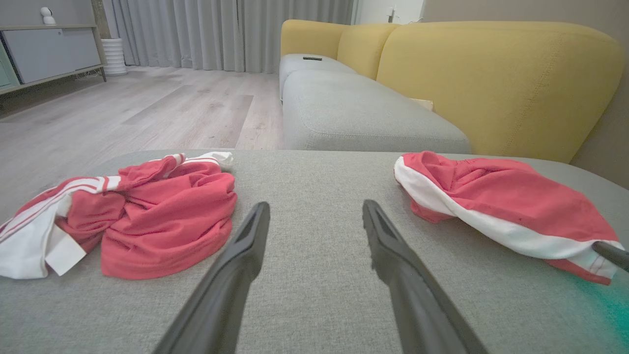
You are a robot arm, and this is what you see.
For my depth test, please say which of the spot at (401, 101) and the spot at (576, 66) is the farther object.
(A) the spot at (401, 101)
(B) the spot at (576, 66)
(A)
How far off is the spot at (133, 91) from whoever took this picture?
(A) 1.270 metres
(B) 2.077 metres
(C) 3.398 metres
(B)
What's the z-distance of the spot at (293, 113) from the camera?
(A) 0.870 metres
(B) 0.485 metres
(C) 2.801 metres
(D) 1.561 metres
(A)
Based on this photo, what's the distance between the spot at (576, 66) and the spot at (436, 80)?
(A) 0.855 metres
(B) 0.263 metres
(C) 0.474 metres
(C)
